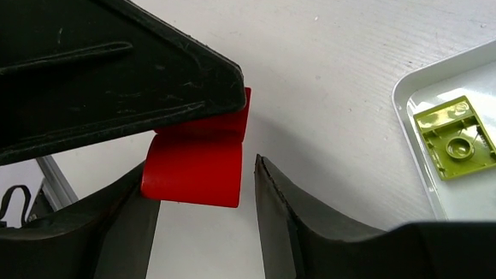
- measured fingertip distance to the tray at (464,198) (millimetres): 171
